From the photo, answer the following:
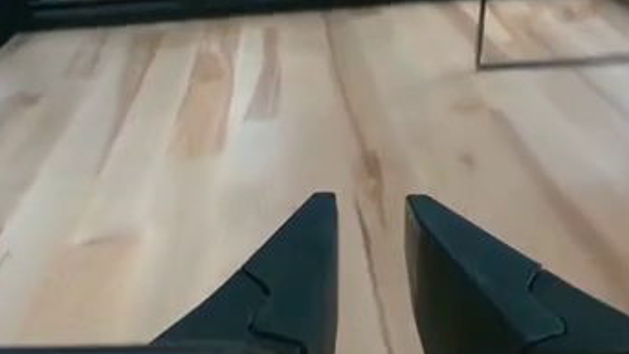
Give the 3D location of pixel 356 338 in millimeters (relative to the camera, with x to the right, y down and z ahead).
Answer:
(20, 76, 289)

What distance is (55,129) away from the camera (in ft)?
1.60

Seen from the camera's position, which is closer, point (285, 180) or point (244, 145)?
point (285, 180)

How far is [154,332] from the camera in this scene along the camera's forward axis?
0.30 meters

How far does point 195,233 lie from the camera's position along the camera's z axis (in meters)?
0.36

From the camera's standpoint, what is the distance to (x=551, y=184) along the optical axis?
15.09 inches

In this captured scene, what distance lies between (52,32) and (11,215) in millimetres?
383

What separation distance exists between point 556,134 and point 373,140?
136 millimetres

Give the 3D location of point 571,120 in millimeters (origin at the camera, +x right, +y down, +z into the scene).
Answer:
(198, -44, 451)

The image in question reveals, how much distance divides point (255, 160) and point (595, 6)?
480 mm

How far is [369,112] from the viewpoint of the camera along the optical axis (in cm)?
48.1

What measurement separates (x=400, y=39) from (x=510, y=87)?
0.15m

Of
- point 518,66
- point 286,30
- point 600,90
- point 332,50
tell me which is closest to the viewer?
point 600,90

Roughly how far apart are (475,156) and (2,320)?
0.997 ft

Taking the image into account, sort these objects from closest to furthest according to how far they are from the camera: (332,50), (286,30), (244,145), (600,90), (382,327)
1. (382,327)
2. (244,145)
3. (600,90)
4. (332,50)
5. (286,30)

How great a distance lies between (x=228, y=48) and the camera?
24.43 inches

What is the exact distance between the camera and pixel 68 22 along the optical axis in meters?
0.70

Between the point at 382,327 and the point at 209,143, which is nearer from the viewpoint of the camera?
the point at 382,327

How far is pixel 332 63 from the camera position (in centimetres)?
57.1

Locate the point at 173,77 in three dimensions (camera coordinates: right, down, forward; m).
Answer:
(-0.134, -0.095, 0.562)

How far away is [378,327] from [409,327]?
1.5cm

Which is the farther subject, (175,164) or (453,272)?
(175,164)

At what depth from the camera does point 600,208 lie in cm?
35.9
